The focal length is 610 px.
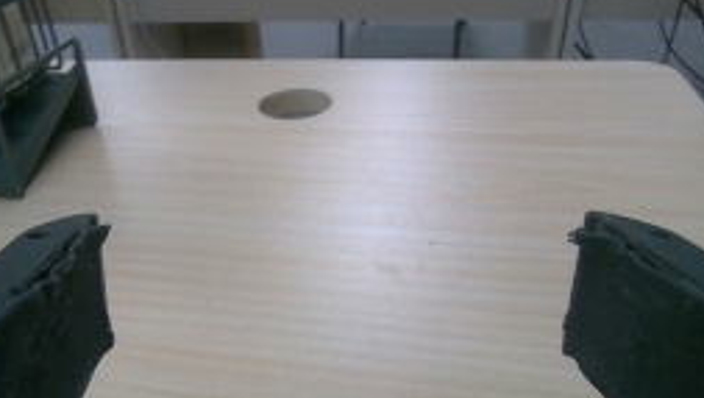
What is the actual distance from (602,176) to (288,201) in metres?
0.16

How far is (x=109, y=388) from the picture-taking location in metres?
0.21

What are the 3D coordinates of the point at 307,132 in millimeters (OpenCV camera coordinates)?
(-29, -41, 376)

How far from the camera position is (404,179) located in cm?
32.6

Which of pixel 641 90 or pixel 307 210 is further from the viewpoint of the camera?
pixel 641 90

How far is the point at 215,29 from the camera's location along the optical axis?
6.646ft

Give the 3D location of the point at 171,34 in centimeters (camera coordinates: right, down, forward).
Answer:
(-57.3, -52.0, 186.1)

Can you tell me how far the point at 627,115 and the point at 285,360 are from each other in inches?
10.78

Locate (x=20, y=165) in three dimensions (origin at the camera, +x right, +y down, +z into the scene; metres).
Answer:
(-0.182, -0.019, 0.314)

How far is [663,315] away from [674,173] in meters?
0.27

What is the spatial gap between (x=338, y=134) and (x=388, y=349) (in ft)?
0.58

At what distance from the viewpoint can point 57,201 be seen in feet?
1.02

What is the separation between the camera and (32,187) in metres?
0.33

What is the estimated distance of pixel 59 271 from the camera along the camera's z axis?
77mm

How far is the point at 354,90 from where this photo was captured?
430 millimetres

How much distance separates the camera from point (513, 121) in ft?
1.25

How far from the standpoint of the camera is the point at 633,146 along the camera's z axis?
0.35 m

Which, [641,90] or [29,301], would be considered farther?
[641,90]

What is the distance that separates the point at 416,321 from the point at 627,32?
1.58 metres

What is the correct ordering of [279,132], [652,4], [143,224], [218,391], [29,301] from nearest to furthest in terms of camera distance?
1. [29,301]
2. [218,391]
3. [143,224]
4. [279,132]
5. [652,4]

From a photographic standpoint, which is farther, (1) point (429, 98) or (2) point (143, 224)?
(1) point (429, 98)

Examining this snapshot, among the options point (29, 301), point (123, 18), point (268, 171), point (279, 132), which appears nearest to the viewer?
point (29, 301)

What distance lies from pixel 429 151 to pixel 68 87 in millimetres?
224
